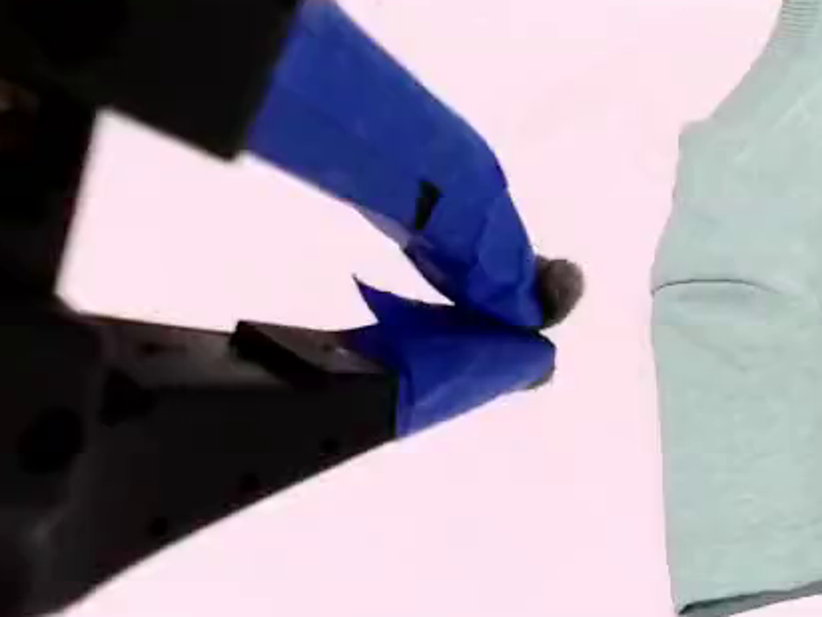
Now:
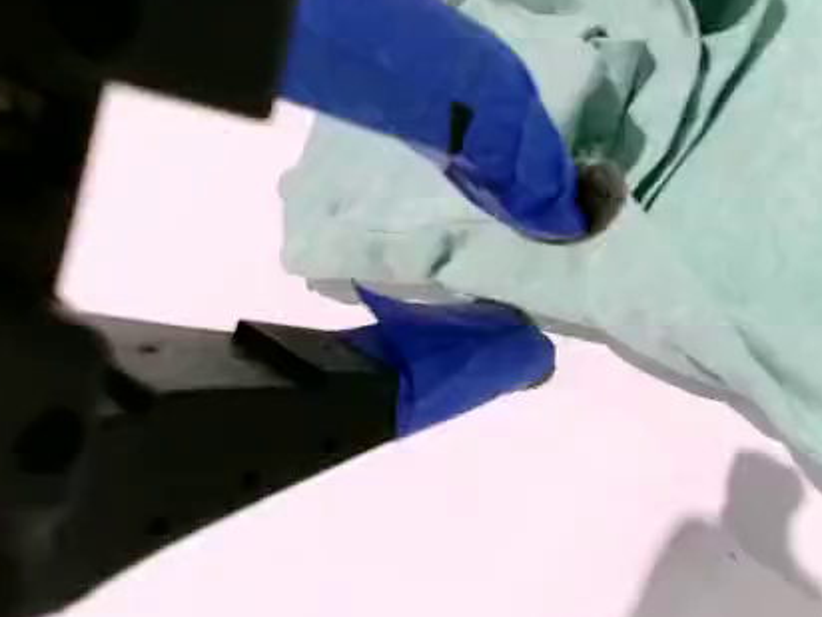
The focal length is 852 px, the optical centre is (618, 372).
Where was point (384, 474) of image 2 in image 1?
[627, 512]
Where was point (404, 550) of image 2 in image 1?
[622, 603]
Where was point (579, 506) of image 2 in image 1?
out of view
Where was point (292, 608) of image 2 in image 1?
out of view
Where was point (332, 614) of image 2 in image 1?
out of view
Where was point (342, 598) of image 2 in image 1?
out of view
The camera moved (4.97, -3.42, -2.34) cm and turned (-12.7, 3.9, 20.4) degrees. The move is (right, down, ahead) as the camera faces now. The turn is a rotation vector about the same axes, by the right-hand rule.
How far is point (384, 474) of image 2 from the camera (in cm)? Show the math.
Same point in image 1: (627, 512)
Lens distortion: too large to triangulate
Depth by eye ~ 20.5 cm
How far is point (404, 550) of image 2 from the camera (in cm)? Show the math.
Same point in image 1: (622, 603)
Lens distortion: too large to triangulate
Depth by eye ~ 20.0 cm
